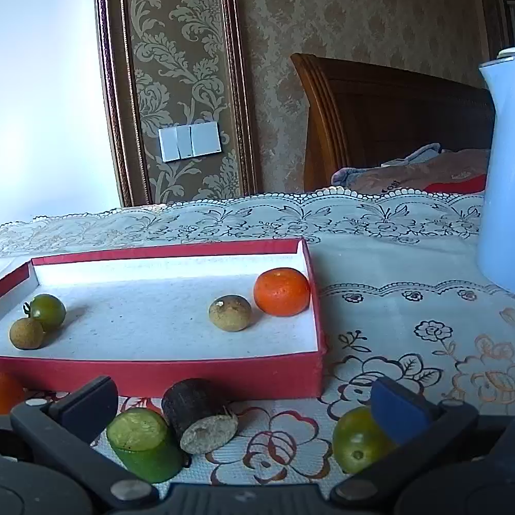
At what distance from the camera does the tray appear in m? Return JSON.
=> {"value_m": 0.313}
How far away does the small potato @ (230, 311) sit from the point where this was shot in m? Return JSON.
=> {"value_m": 0.277}
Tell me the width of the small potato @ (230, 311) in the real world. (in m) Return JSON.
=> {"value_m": 0.031}
